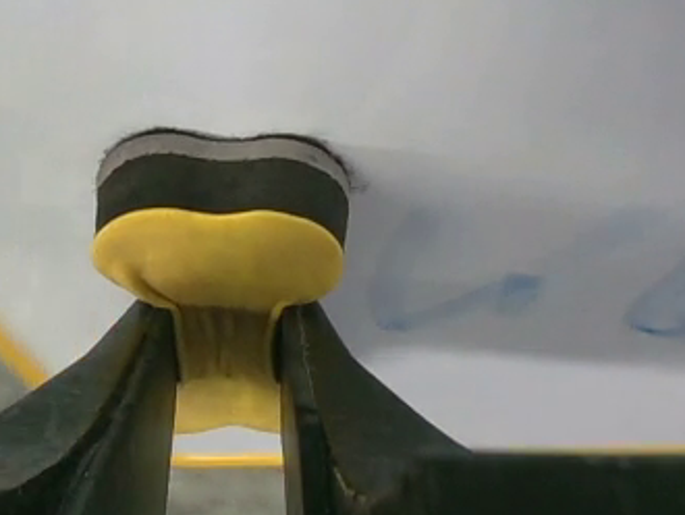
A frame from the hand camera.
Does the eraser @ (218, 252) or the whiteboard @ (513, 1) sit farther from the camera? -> The eraser
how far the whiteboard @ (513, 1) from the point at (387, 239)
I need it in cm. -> 5.5 cm
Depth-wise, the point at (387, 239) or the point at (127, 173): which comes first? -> The point at (127, 173)
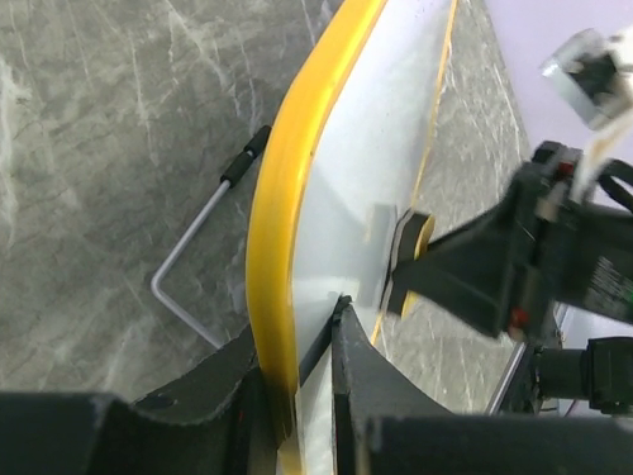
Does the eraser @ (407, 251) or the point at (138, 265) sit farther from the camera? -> The eraser @ (407, 251)
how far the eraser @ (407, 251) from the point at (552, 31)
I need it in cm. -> 56.0 cm
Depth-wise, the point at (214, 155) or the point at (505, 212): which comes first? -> The point at (505, 212)
